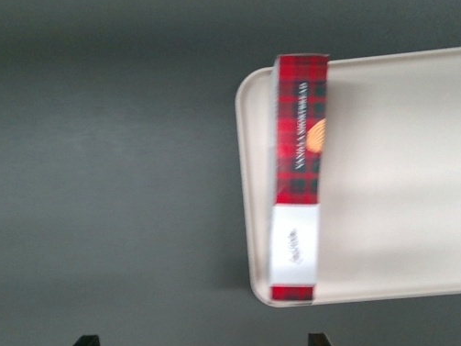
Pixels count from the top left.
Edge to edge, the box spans 0.04 m.
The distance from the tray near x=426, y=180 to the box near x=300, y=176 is 0.19 m.
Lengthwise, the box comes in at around 0.22 m.
